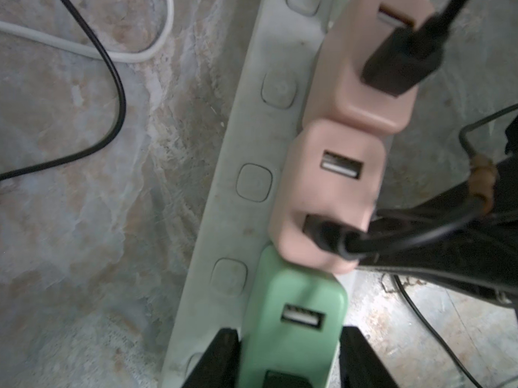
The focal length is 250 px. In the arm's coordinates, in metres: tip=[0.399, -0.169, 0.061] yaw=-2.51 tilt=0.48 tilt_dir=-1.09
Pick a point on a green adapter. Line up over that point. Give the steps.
Green adapter: at (295, 315)
Where the gripper would land: (290, 337)
Offset right in the image ≈ -0.001 m
Offset up in the image ≈ 0.018 m
Image right, in the arm's axes = (cos(yaw), sin(yaw)) = (cos(-2.51), sin(-2.51)) = (-0.807, -0.590)
Image up, in the arm's axes = (-sin(yaw), cos(yaw)) = (0.590, -0.807)
Move = offset right * image right + offset up * image up = -0.001 * (-0.807, -0.590) + 0.018 * (0.590, -0.807) = (0.011, -0.014) m
New position = tip + move = (0.399, -0.169) + (0.011, -0.014) = (0.410, -0.183) m
Length of the move = sqrt(0.011^2 + (-0.014)^2) = 0.018 m
Lined up before moving (within 0.02 m)? 0.018 < 0.02, so yes
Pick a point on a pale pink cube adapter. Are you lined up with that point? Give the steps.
Pale pink cube adapter: at (332, 174)
Where the gripper would land: (290, 337)
Offset right in the image ≈ 0.010 m
Offset up in the image ≈ 0.056 m
Image right, in the arm's axes = (cos(yaw), sin(yaw)) = (cos(-2.51), sin(-2.51)) = (-0.807, -0.590)
Image up, in the arm's axes = (-sin(yaw), cos(yaw)) = (0.590, -0.807)
Move = offset right * image right + offset up * image up = 0.010 * (-0.807, -0.590) + 0.056 * (0.590, -0.807) = (0.025, -0.051) m
New position = tip + move = (0.399, -0.169) + (0.025, -0.051) = (0.424, -0.220) m
Length of the move = sqrt(0.025^2 + (-0.051)^2) = 0.057 m
Lined up (within 0.02 m)? 0.057 >= 0.02, so no
